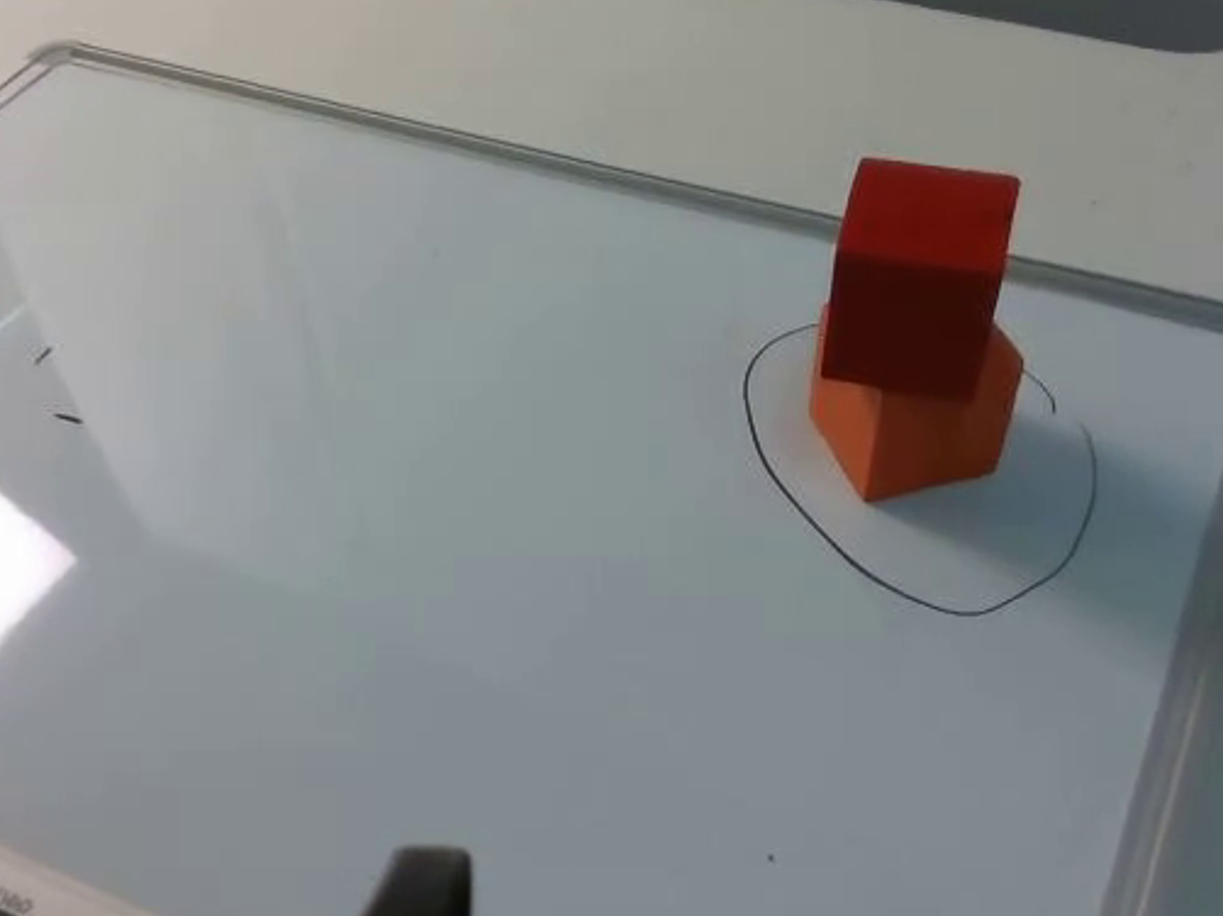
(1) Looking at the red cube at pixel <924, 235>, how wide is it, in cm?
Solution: The breadth of the red cube at pixel <924, 235> is about 4.6 centimeters.
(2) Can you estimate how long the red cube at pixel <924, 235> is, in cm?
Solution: From one end to the other, the red cube at pixel <924, 235> is roughly 6.8 centimeters.
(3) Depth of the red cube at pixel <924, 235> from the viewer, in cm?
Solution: The red cube at pixel <924, 235> has a depth from the camera of 43.8 centimeters.
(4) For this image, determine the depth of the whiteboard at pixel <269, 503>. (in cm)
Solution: The whiteboard at pixel <269, 503> sits 52.9 centimeters from the camera.
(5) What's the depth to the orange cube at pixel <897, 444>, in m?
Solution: The distance from the camera to the orange cube at pixel <897, 444> is 0.489 meters.
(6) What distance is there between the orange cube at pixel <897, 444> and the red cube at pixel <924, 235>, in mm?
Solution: The orange cube at pixel <897, 444> and the red cube at pixel <924, 235> are 77 millimeters apart.
